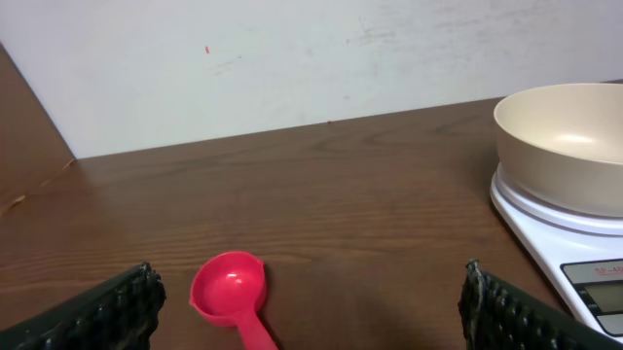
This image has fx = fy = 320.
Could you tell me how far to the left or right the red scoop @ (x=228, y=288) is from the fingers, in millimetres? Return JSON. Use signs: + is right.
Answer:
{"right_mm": -79}
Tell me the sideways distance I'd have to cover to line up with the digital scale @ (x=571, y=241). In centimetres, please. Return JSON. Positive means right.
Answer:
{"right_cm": 21.5}
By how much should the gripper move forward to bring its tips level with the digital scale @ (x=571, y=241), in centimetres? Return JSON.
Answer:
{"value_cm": 13.9}
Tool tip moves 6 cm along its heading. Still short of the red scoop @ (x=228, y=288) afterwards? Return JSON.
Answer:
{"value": true}
